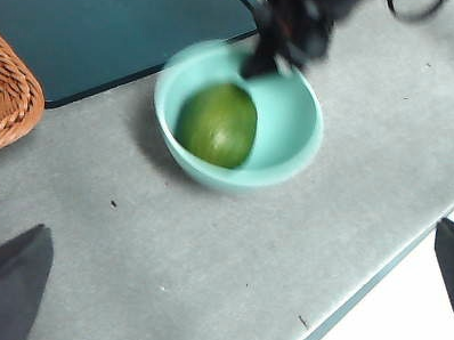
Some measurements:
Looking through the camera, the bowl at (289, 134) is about 42.7 cm away.
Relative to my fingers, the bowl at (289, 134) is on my right.
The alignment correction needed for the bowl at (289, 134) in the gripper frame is 3.5 cm to the right and 9.6 cm down.
